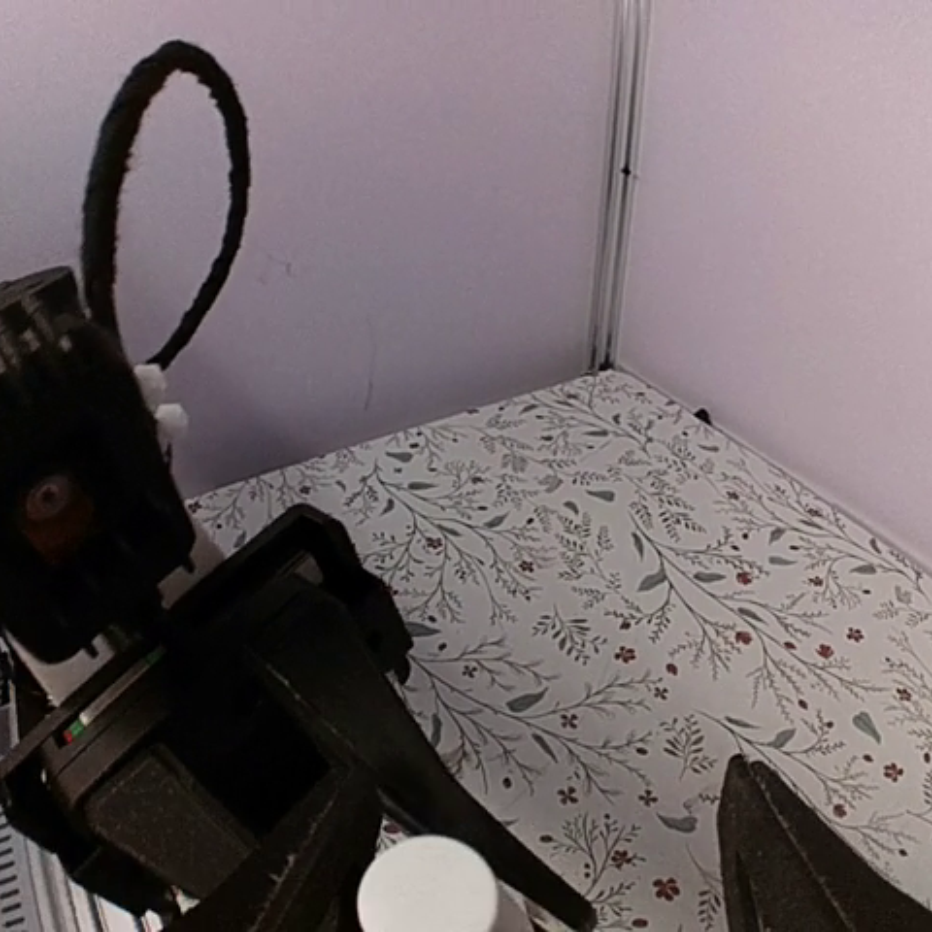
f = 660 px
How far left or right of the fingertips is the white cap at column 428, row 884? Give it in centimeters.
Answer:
1.3 cm to the left.
